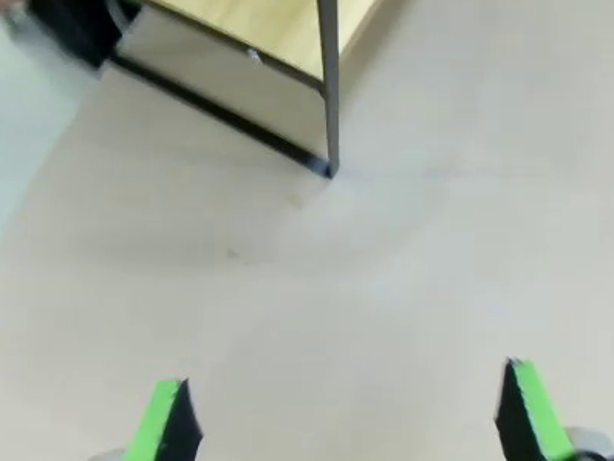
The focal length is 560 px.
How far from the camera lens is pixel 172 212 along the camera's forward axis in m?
0.400

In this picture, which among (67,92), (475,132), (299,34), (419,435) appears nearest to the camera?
(299,34)

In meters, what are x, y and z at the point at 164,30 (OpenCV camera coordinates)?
(-0.116, -0.162, 0.426)

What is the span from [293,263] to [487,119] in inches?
7.12

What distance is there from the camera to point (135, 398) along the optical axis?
378mm

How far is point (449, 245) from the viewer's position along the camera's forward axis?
1.275 feet

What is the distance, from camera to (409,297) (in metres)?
0.384

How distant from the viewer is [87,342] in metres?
0.386

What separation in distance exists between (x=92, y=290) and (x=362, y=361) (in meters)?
0.203

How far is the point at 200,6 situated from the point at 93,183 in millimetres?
206

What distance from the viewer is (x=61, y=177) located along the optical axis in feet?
1.340

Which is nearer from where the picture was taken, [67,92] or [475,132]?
[475,132]

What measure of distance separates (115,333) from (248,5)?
0.832ft

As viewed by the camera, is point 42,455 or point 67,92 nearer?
point 42,455

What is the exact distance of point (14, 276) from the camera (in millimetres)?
397

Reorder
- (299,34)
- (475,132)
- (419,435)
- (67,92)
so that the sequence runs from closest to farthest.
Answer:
(299,34) → (419,435) → (475,132) → (67,92)

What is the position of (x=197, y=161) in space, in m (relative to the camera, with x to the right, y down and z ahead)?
(-0.081, -0.051, 0.406)

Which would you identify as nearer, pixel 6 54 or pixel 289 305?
pixel 289 305

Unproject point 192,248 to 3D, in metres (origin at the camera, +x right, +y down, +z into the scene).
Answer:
(-0.082, 0.013, 0.395)

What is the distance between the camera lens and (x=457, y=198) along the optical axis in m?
0.394

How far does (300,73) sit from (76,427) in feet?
0.999

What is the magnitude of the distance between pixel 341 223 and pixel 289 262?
0.147 feet

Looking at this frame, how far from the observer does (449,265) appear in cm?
38.6
